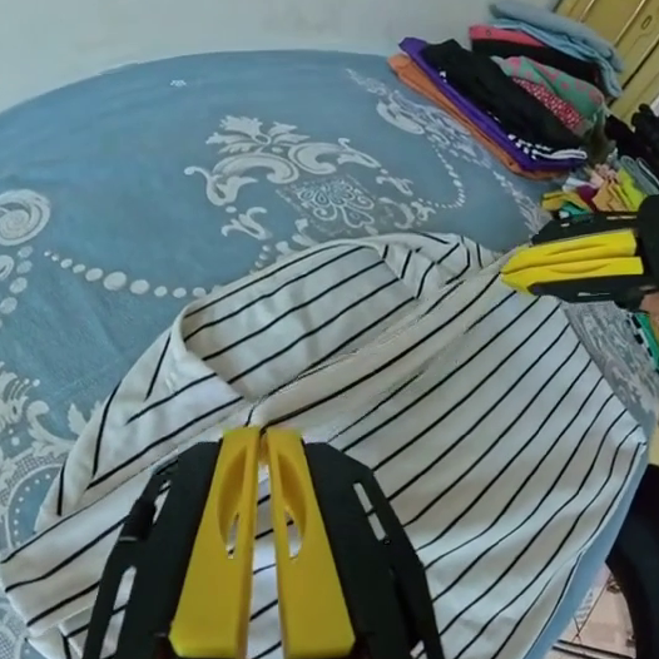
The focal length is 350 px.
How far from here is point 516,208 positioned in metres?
0.749

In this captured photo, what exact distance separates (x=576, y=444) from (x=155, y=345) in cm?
54.9

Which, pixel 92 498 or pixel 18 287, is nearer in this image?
pixel 92 498

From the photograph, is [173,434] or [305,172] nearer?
[173,434]

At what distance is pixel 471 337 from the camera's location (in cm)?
45.6

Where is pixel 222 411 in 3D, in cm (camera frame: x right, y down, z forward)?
(-9.4, 7.0, 29.5)

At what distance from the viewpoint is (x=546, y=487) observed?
373 mm

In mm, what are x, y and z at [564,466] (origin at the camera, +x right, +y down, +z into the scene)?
(324, 153, 399)

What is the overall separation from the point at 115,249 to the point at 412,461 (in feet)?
1.343

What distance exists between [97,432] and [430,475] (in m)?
0.326

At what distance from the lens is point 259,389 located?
31.9 cm

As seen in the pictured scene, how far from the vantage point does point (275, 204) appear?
1.593 ft

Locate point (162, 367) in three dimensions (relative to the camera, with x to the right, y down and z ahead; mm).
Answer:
(-152, 29, 300)

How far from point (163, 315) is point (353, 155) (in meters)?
0.459

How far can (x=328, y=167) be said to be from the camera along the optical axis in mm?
577

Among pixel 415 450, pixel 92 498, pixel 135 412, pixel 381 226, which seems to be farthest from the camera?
pixel 381 226

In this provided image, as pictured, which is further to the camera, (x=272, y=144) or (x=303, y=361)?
(x=272, y=144)

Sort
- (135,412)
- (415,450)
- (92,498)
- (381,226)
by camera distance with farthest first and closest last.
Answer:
(381,226), (415,450), (135,412), (92,498)

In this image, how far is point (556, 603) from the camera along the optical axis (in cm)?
28.2

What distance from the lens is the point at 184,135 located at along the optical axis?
0.525 m

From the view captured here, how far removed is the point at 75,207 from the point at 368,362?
0.423 metres

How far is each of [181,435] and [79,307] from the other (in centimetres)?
19.2

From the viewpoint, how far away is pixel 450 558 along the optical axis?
0.977 ft
